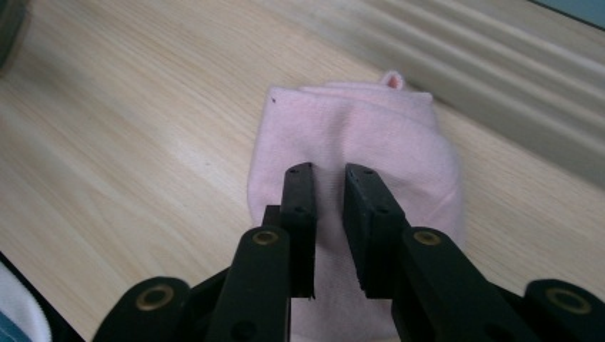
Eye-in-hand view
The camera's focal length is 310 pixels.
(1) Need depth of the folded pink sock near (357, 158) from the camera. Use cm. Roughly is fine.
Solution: 10 centimeters
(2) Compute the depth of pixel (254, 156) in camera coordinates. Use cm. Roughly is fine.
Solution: 12 centimeters
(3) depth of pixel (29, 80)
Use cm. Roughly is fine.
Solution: 18 centimeters
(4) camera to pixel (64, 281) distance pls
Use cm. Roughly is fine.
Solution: 16 centimeters
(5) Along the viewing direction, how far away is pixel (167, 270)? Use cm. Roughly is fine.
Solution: 15 centimeters
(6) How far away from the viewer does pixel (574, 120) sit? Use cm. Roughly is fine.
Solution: 11 centimeters
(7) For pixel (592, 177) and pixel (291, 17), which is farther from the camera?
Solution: pixel (291, 17)
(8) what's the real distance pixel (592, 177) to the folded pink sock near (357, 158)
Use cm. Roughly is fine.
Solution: 8 centimeters
